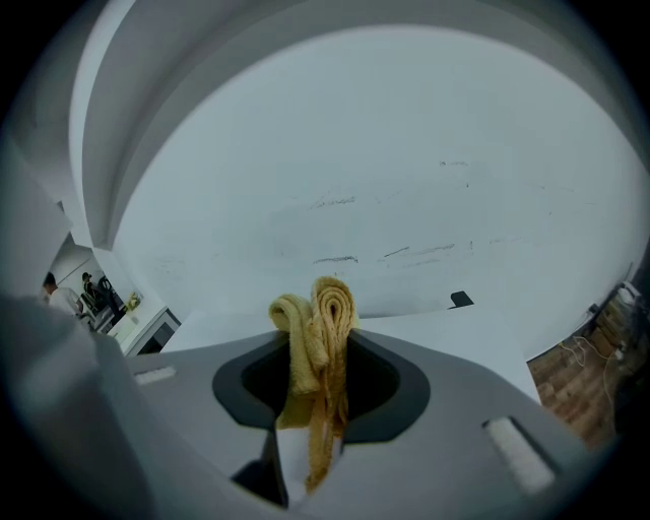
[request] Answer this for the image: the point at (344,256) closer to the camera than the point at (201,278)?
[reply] Yes
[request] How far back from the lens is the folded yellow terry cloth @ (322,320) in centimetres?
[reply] Close to 8.7 centimetres.
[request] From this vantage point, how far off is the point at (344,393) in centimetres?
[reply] Close to 8.1 centimetres.
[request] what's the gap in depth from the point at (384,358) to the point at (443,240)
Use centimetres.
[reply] Estimated 14.4 centimetres.
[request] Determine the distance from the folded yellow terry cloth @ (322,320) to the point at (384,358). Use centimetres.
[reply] Around 4.0 centimetres, point to point.
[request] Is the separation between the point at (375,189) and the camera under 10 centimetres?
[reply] No
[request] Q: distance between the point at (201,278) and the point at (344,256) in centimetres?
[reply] It comes to 44.9 centimetres.
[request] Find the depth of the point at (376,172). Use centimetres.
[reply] Looks like 18.6 centimetres.
